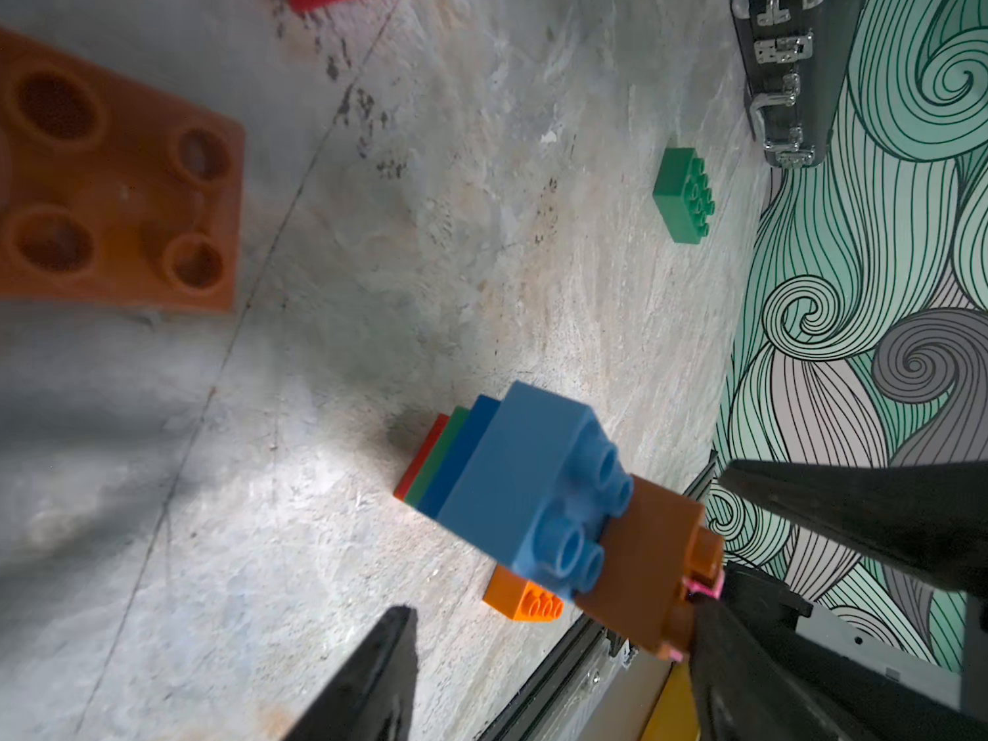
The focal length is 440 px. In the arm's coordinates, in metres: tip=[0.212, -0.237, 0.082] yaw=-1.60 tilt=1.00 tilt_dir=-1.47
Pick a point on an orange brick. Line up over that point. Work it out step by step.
Orange brick: pixel (95, 206)
Going straight down, the gripper lands at: (336, 494)
Offset right in the picture ≈ -0.037 m
Offset up in the picture ≈ 0.079 m
Picture right, in the arm's axes = (cos(yaw), sin(yaw)) = (cos(-1.60), sin(-1.60)) = (-0.029, -1.000)
Picture up, in the arm's axes = (-sin(yaw), cos(yaw)) = (1.000, -0.029)
Move = offset right * picture right + offset up * picture up = -0.037 * (-0.029, -1.000) + 0.079 * (1.000, -0.029) = (0.080, 0.035) m
New position = tip + move = (0.212, -0.237) + (0.080, 0.035) = (0.292, -0.202) m
Distance to move = sqrt(0.080^2 + 0.035^2) = 0.087 m
Lined up before moving (within 0.02 m)? 0.087 >= 0.02, so no
